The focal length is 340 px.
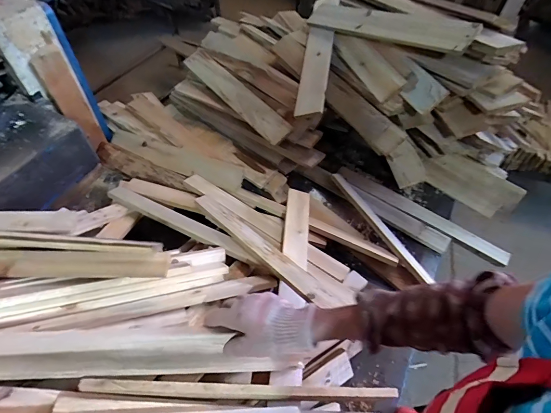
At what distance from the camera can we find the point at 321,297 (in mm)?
624

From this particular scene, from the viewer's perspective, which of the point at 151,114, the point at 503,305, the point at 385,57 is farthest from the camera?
the point at 151,114

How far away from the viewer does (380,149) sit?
35.44 inches

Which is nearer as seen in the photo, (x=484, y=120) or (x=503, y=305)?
(x=503, y=305)

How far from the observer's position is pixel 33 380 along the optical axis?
0.447 m

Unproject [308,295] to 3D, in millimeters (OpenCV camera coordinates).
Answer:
(62, 164, 627)

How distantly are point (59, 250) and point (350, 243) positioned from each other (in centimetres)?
60.0

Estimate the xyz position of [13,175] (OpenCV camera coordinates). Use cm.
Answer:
(-52.5, -6.2, 67.9)

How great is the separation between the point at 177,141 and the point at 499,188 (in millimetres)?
909

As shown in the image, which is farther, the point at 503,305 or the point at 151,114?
the point at 151,114

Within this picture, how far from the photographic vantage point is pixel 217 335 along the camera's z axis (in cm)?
49.6

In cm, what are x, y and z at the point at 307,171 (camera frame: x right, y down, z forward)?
(9.3, -10.3, 99.9)

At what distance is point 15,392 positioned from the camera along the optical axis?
1.433 ft

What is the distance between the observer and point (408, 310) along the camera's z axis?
42.6 centimetres

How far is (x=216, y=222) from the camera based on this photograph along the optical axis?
2.600 feet

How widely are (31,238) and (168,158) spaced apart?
477mm

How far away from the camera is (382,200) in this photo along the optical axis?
0.942 meters

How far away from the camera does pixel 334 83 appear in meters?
0.983

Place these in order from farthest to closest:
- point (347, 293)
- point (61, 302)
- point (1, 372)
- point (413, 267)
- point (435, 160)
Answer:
point (435, 160)
point (413, 267)
point (347, 293)
point (61, 302)
point (1, 372)

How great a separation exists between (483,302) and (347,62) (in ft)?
2.569

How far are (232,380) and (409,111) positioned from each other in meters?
0.729

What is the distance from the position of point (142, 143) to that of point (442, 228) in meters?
0.886
